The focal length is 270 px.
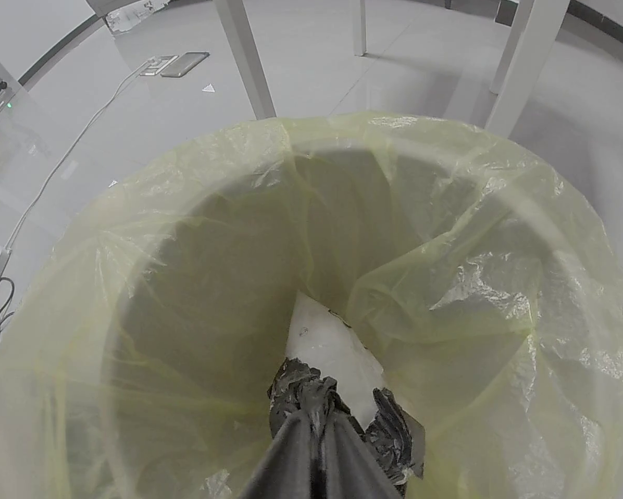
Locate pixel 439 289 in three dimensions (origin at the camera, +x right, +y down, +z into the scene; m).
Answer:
(0.066, 0.020, 0.129)

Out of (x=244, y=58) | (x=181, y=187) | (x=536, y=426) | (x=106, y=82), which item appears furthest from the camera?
(x=106, y=82)

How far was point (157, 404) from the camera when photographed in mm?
108

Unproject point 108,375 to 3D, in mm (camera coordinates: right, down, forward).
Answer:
(-91, 54, 94)

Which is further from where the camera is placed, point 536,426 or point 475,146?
point 475,146

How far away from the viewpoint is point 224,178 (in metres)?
0.131

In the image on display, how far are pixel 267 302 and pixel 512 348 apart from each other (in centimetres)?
14.2

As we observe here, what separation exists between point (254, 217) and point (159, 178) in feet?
0.185

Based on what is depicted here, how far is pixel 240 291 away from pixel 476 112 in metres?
0.562

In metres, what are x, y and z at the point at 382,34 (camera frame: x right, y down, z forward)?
(0.195, -0.610, 0.642)

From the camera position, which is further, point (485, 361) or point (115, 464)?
point (485, 361)

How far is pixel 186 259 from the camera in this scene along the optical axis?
130 mm

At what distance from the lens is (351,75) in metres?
0.556

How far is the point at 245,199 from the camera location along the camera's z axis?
0.448 ft

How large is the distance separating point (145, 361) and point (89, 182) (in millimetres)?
696

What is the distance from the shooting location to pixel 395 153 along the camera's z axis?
0.123 m

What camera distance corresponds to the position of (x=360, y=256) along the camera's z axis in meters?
0.164

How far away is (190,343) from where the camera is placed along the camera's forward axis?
13.7cm

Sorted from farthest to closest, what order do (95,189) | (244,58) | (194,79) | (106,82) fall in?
(106,82), (194,79), (95,189), (244,58)

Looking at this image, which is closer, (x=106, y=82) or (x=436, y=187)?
(x=436, y=187)

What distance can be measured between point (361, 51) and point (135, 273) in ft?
2.347

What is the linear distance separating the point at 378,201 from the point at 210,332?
0.120 meters

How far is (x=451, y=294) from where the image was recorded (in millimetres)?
124
